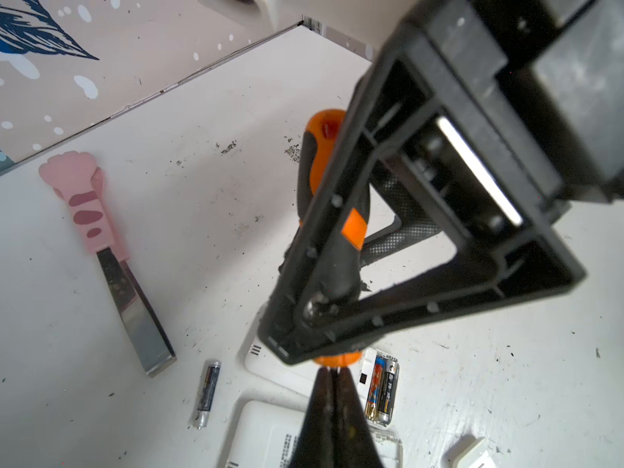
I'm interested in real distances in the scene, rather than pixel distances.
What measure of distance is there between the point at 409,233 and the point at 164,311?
23.0 centimetres

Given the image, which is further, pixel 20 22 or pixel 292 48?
pixel 292 48

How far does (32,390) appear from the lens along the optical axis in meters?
0.22

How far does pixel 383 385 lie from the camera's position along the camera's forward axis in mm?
219

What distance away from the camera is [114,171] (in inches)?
12.74

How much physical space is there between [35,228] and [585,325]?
58.5 cm

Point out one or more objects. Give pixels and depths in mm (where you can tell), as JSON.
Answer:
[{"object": "pink scraper", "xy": [85, 198], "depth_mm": 269}, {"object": "loose battery", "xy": [207, 393], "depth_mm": 218}, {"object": "table", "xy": [202, 250], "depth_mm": 283}, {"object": "screwdriver", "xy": [315, 162]}]

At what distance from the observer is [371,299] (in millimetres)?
76

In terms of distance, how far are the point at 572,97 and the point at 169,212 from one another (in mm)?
329

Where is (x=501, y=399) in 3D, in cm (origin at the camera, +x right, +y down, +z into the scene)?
(17.4, 14.2, 23.1)

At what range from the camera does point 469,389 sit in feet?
0.77

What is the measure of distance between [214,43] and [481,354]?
57.7 cm

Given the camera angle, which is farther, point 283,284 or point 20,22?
point 20,22

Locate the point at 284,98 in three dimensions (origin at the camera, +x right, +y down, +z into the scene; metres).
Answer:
(-0.042, -0.202, 0.419)

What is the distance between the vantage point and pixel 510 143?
4.9 centimetres

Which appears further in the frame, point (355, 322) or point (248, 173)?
point (248, 173)

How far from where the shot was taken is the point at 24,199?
0.975 ft

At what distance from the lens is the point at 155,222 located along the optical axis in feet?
0.97
